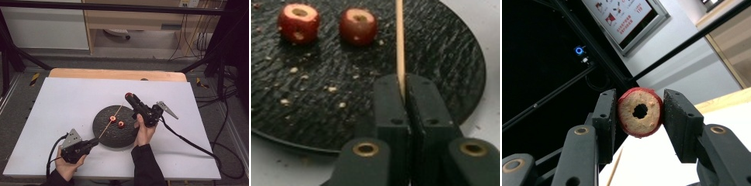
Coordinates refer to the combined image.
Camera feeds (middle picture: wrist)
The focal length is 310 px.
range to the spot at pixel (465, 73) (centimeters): 21.8
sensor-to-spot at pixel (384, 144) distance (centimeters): 7.4
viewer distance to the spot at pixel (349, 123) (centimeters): 17.5
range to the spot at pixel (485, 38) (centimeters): 29.0
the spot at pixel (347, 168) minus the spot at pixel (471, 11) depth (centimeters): -25.6
